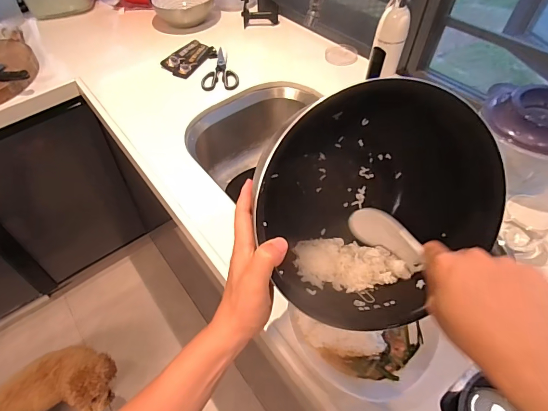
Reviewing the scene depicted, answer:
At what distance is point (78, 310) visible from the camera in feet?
4.874

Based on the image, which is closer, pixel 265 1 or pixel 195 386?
pixel 195 386

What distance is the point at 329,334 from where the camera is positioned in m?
0.505

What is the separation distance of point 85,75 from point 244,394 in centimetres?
133.8

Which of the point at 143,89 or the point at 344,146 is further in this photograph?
the point at 143,89

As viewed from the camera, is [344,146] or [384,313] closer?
[384,313]

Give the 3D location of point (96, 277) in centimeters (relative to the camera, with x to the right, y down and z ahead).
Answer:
(-79.6, 32.0, 154.2)

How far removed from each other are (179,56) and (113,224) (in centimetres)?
89.7

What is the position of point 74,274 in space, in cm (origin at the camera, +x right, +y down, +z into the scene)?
(-89.3, 30.9, 152.5)

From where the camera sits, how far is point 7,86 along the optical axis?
86.8cm

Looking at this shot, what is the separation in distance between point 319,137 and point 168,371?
11.50 inches

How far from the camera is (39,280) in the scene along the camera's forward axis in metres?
1.418

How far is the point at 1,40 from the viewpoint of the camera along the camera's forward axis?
1007 mm

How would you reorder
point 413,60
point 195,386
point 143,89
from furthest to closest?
1. point 143,89
2. point 413,60
3. point 195,386

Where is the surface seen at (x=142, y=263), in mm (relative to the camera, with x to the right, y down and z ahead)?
(-612, 267, 1617)

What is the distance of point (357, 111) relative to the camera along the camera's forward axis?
426 millimetres

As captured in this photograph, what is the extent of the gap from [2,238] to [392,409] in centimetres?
130.2

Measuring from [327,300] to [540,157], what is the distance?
0.490m

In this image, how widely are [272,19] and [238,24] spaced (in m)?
0.123

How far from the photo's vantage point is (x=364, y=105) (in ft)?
1.394

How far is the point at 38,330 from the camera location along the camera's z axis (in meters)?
1.443

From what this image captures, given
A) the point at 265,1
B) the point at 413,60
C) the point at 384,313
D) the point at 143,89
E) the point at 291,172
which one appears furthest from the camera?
the point at 143,89

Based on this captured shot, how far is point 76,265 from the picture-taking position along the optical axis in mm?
1553
